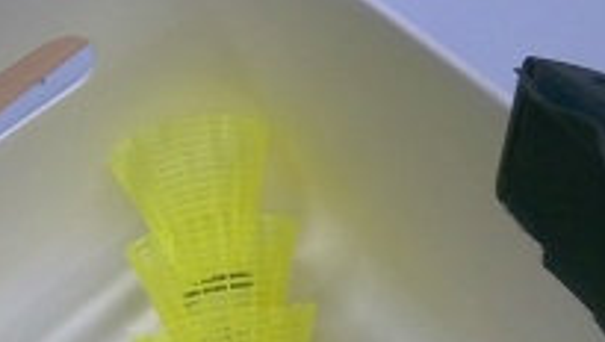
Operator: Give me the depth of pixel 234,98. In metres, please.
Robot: 0.247 metres
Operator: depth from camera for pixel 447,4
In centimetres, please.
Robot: 32.9 centimetres
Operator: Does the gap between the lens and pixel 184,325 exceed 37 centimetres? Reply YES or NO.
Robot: NO
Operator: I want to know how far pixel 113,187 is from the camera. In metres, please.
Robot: 0.249 metres
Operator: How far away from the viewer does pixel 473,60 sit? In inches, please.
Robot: 12.3 inches
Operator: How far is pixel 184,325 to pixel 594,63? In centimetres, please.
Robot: 21.5 centimetres
